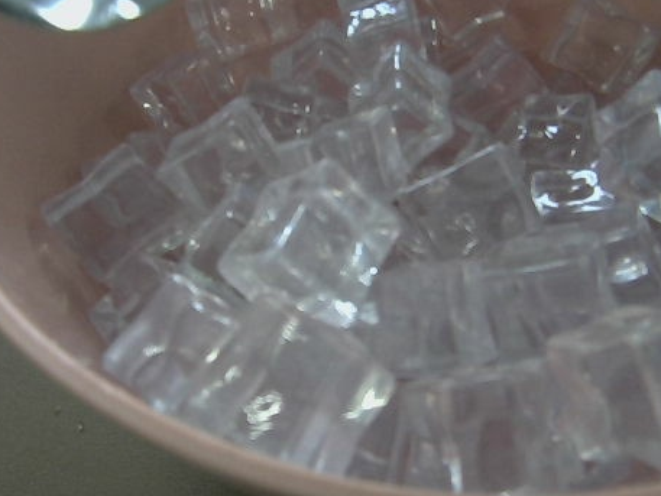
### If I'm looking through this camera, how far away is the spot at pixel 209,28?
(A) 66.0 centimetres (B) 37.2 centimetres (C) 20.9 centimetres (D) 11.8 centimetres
C

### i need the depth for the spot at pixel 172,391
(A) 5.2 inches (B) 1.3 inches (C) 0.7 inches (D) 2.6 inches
A

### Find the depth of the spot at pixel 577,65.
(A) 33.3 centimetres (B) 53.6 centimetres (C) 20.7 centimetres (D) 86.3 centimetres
C

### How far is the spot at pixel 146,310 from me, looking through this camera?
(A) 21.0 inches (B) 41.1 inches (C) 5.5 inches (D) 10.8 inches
C

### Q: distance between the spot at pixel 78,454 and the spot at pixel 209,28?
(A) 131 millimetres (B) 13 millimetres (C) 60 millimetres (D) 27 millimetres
A

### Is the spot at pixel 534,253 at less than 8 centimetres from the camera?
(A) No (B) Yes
A

